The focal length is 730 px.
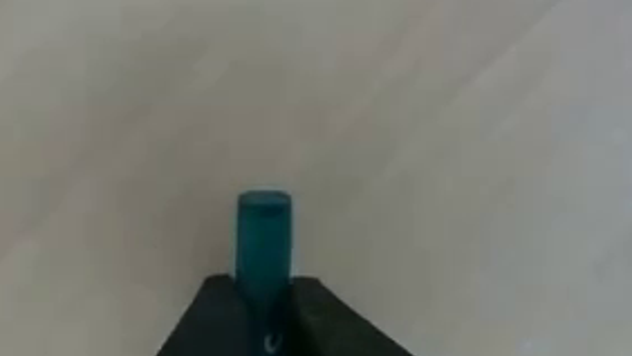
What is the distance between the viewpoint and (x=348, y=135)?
118 mm

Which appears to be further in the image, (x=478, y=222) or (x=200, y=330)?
(x=478, y=222)

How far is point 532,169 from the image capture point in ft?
0.41

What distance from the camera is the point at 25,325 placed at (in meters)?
0.11

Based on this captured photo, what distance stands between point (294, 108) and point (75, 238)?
4.0cm

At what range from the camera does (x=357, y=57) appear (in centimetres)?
11.6

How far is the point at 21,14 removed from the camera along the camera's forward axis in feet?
0.34

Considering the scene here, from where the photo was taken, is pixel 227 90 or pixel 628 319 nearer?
pixel 227 90

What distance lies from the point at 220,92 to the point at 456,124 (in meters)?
0.04

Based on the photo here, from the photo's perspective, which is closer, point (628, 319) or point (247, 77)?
point (247, 77)

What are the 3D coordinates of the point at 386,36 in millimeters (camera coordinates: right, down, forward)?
(10, -22, 117)

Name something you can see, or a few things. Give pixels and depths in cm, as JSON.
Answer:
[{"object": "teal-green crayon", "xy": [265, 231], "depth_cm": 10.5}]

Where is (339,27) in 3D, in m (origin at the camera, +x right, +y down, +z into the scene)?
(0.003, -0.023, 0.115)

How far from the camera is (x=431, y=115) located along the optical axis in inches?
4.74

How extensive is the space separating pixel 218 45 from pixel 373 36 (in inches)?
0.95

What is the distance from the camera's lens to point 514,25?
121 mm

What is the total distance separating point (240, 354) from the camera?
0.253ft
